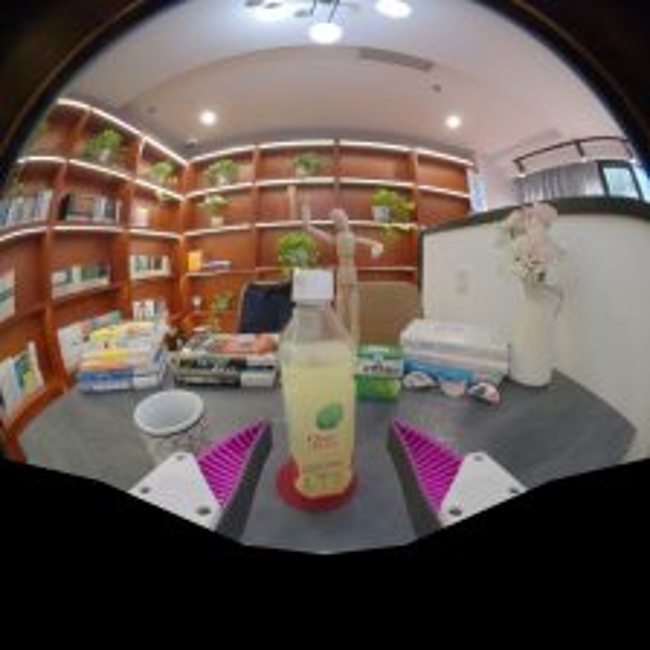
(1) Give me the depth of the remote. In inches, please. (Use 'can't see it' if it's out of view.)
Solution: can't see it
